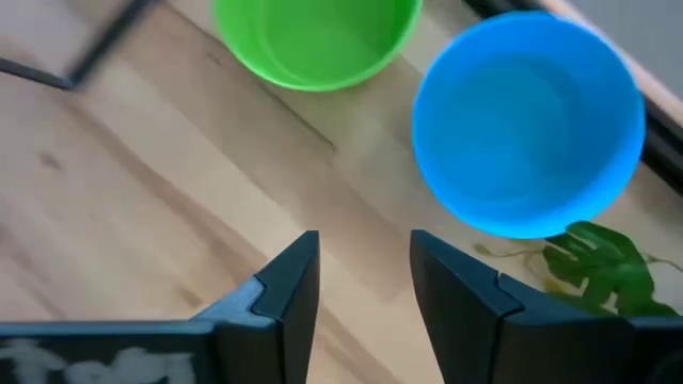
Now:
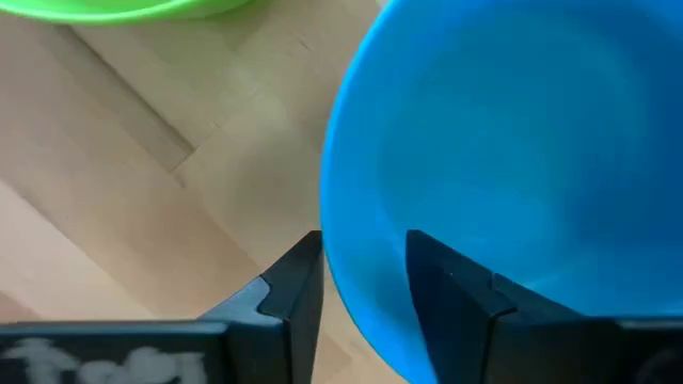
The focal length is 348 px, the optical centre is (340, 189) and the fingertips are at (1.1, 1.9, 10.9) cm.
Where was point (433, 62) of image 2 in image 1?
[455, 94]
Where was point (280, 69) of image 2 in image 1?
[379, 109]
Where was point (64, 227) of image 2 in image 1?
[273, 196]
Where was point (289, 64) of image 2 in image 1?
[383, 106]
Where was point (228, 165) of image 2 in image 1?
[357, 159]
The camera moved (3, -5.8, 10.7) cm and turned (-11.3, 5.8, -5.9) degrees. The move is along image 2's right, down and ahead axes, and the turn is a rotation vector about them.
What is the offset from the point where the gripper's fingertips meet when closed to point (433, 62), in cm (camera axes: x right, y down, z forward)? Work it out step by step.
In image 1: (455, 94)
Lens distortion: small, but the shift is too small to rely on once the turn is undone
Depth ≈ 10.3 cm
Right of the camera = (x − centre x) × depth / focal length = (433 − 340) × 10.3 / 348 = 2.8 cm
Down from the camera = (y − centre y) × depth / focal length = (62 − 189) × 10.3 / 348 = -3.8 cm
Offset = (right, down, depth) − fingertips = (2.8, -3.8, 10.3) − (1.1, 1.9, 10.9) = (1.7, -5.7, -0.6) cm
Is that point where the fingertips would close? no
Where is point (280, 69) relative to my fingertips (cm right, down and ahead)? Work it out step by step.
In image 1: (379, 109)
Lens distortion: small
Corrected for the turn = (379, 109) rotated by (11.3, -5.8, 5.9) degrees = (357, 36)
Shift in x = 357 − 280 = 77 px
Pixels from centre = 357 − 340 = 17 px
Depth = (focal length × move right − pixels from centre × move ahead) / shift = (348 × 3 − 17 × 10.7) / 77 = (1044 − 181.9) / 77 = 862.1 / 77 = 11.2 cm
Right of the camera = (x − centre x) × depth / focal length = (280 − 340) × 11.2 / 348 = -1.9 cm
Down from the camera = (y − centre y) × depth / focal length = (69 − 189) × 11.2 / 348 = -3.9 cm
Offset = (right, down, depth) − fingertips = (-1.9, -3.9, 11.2) − (1.1, 1.9, 10.9) = (-3.0, -5.8, 0.3) cm
Is that point where the fingertips would close? no
